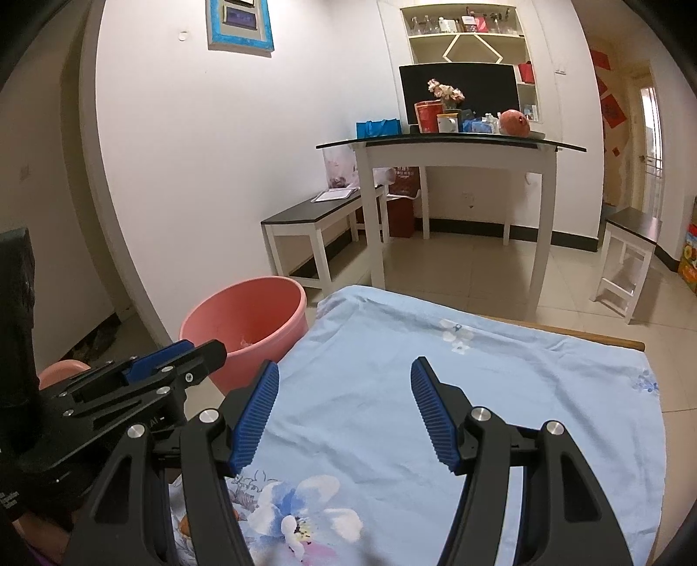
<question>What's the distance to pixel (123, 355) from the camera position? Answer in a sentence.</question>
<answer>The camera is 117.5cm from pixel (123, 355).</answer>
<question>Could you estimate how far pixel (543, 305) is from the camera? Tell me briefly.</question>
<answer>About 106.2cm from the camera.</answer>
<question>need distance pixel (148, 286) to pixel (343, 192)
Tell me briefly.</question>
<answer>Estimated: 116.1cm.</answer>
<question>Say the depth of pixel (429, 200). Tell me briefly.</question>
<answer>Estimated at 187.0cm.</answer>
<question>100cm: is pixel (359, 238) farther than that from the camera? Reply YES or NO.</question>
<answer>YES</answer>
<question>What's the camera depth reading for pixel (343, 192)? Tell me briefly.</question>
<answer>Roughly 150.3cm.</answer>
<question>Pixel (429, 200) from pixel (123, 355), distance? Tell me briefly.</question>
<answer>235.0cm</answer>
